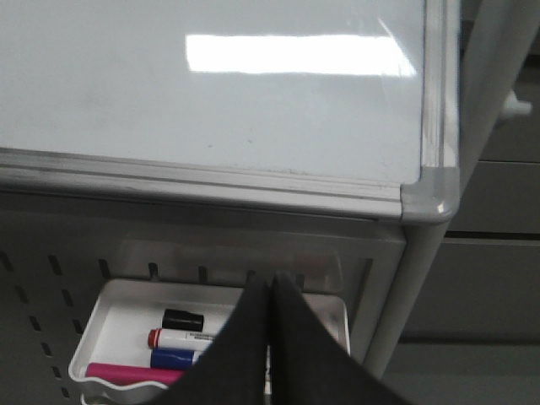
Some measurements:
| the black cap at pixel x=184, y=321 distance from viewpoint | 13.0 inches |
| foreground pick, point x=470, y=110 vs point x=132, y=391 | point x=470, y=110 |
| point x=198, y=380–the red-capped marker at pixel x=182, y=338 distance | 10.6 inches |
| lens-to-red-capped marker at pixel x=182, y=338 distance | 12.5 inches |
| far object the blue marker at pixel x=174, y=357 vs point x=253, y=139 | the blue marker at pixel x=174, y=357 |
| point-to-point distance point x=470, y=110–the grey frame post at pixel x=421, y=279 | 5.5 inches |
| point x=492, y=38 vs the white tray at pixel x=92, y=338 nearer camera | point x=492, y=38 |
